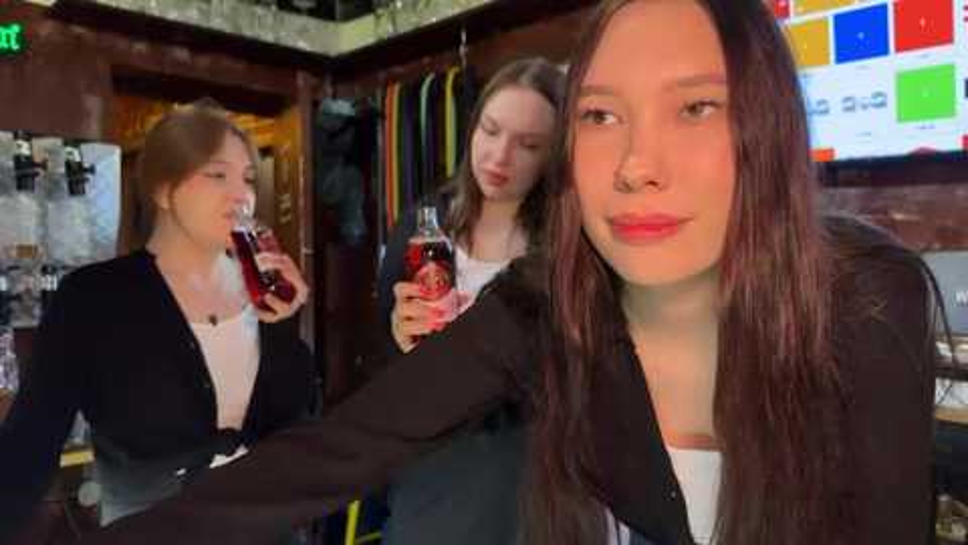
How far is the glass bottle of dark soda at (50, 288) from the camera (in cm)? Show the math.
Edge pixels: (45, 264), (45, 308)
Actual size ≈ 14.1 cm
Size in pixels = 308 − 264 = 44 px
Focal length ≈ 770 px
Depth = focal length × actual size ÷ size in pixels = 770 × 14.1 ÷ 44 = 246.8 cm
